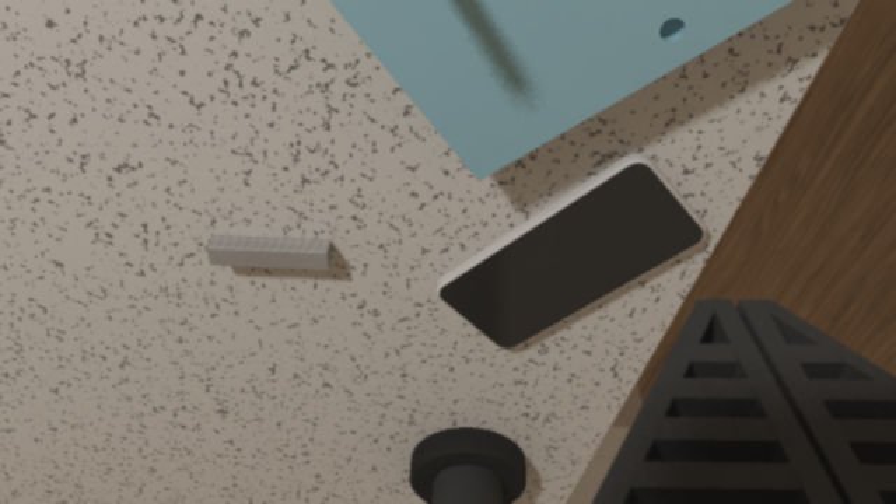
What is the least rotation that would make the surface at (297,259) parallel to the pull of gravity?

Approx. 88°.

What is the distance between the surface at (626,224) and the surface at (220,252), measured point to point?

Approx. 9.1 inches.

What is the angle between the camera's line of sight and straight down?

Approx. 40°.

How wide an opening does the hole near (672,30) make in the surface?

Approx. 0.4 inches.

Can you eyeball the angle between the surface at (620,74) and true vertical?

Approx. 90°.

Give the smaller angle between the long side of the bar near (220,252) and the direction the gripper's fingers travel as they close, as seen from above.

Approx. 1°.

